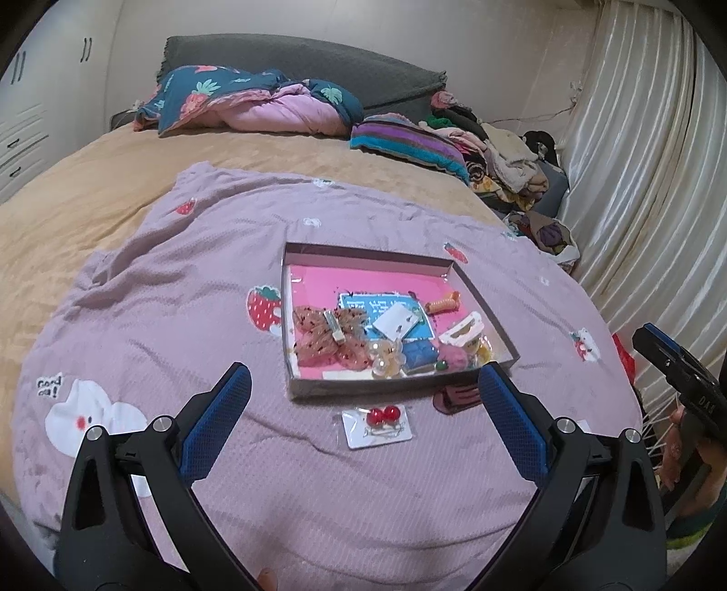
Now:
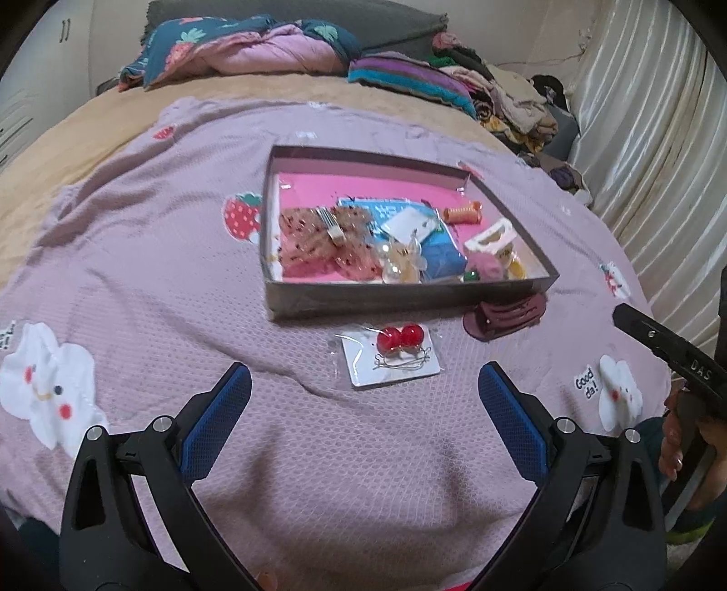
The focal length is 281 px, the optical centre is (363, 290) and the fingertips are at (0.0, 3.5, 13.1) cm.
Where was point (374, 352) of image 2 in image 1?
[364, 425]
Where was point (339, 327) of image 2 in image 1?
[340, 406]
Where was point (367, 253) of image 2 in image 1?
[361, 350]
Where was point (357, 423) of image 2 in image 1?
[351, 472]
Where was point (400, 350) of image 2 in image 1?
[382, 424]
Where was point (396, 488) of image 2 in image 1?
[378, 516]
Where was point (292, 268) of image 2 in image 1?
[305, 358]
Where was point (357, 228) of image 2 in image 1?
[354, 329]
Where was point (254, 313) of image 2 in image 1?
[278, 393]
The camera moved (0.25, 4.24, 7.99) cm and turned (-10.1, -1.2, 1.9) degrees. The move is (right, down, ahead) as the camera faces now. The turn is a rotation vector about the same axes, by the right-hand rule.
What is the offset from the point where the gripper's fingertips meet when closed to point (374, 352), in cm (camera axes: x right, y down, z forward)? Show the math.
Same point in image 1: (364, 425)
Lens distortion: too large to triangulate
Estimated depth ≈ 18.9 cm
Right of the camera = (x - centre x) * depth / focal length = (374 - 363) * 18.9 / 281 = 0.7 cm
Down from the camera = (y - centre y) * depth / focal length = (352 - 290) * 18.9 / 281 = 4.2 cm
From the fingertips = (right, down, depth) - fingertips = (0.7, 4.2, 18.9) - (0.0, 3.5, 13.1) = (0.7, 0.7, 5.8) cm
Is that point where the fingertips would close? no
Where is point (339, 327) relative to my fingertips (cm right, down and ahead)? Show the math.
Same point in image 1: (340, 406)
Lens distortion: too large to triangulate
Estimated depth ≈ 19.9 cm
Right of the camera = (x - centre x) * depth / focal length = (339 - 363) * 19.9 / 281 = -1.7 cm
Down from the camera = (y - centre y) * depth / focal length = (327 - 290) * 19.9 / 281 = 2.6 cm
From the fingertips = (right, down, depth) - fingertips = (-1.7, 2.6, 19.9) - (0.0, 3.5, 13.1) = (-1.7, -0.9, 6.8) cm
Is that point where the fingertips would close? no
